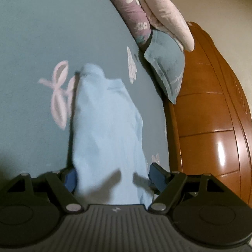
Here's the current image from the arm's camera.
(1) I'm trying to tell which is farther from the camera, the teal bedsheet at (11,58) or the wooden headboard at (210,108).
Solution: the wooden headboard
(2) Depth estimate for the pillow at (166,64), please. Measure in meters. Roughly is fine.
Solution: 0.58 m
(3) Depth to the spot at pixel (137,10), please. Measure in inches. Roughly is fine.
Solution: 17 in
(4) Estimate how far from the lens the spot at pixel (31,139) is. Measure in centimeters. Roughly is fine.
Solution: 9 cm
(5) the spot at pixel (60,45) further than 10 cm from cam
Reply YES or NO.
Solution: YES
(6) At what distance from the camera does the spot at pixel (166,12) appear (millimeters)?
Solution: 451 mm
